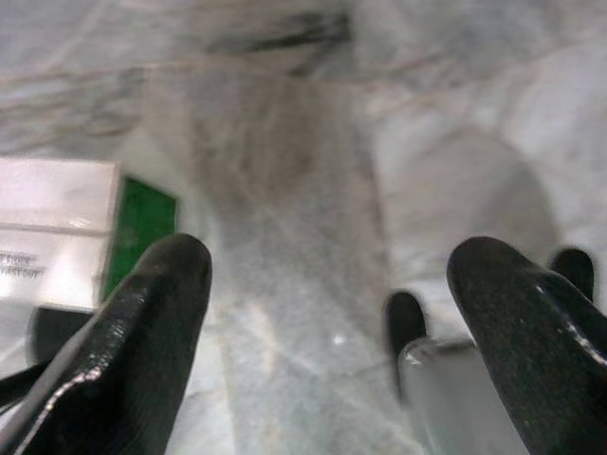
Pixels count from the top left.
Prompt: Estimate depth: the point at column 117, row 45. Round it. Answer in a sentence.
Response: I'd estimate 84 cm.

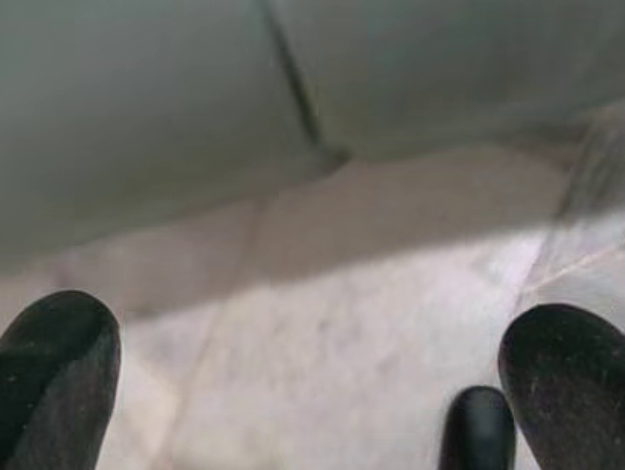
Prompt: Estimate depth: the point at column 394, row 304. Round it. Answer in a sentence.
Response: I'd estimate 70 cm.

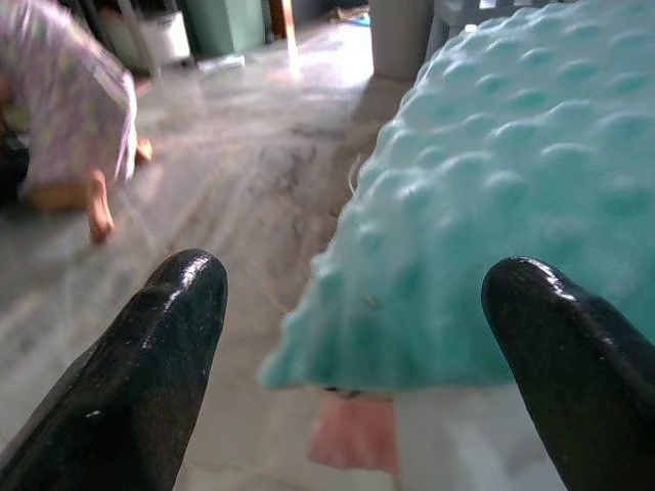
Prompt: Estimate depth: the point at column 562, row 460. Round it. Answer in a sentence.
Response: I'd estimate 7 cm.

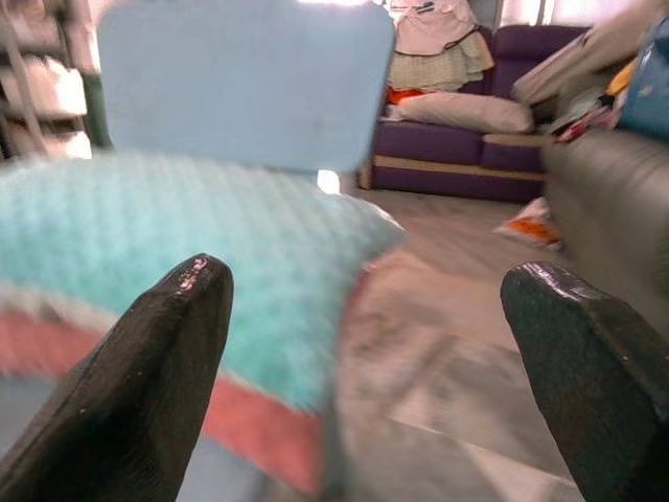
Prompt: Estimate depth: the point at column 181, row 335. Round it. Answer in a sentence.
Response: I'd estimate 7 cm.

